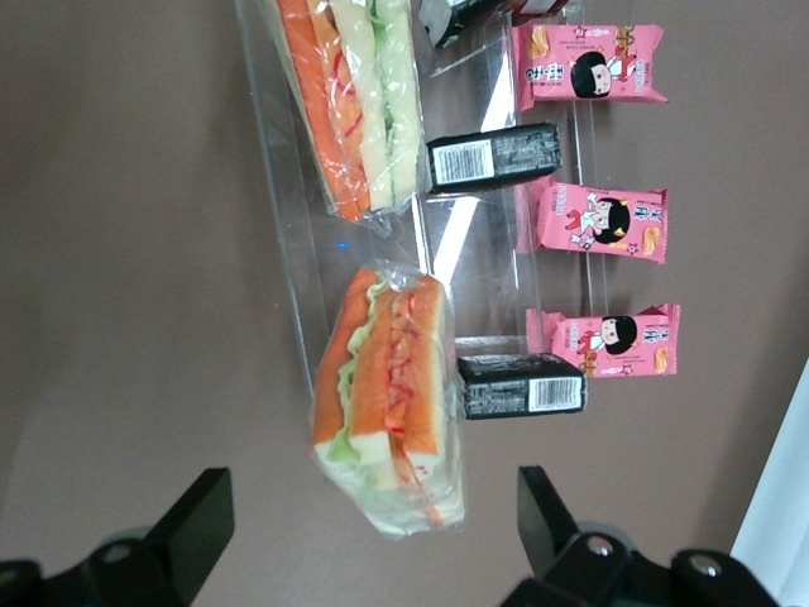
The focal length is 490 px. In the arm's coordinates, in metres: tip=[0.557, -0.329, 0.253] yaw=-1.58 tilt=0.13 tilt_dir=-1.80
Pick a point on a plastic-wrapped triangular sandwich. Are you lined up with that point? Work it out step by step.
Plastic-wrapped triangular sandwich: at (386, 398)
Where the gripper would land: (378, 459)
Error right in the image ≈ 0.004 m
Error up in the image ≈ 0.017 m
Image right, in the arm's axes = (cos(yaw), sin(yaw)) = (cos(-1.58), sin(-1.58)) = (-0.009, -1.000)
Image up, in the arm's axes = (-sin(yaw), cos(yaw)) = (1.000, -0.009)
Move = error right × image right + error up × image up = 0.004 × (-0.009, -1.000) + 0.017 × (1.000, -0.009) = (0.017, -0.004) m
Goal = tip + move = (0.557, -0.329) + (0.017, -0.004) = (0.574, -0.333) m
Length of the move = √(0.017² + (-0.004)²) = 0.017 m
Lined up (within 0.02 m)? 0.017 < 0.02, so yes
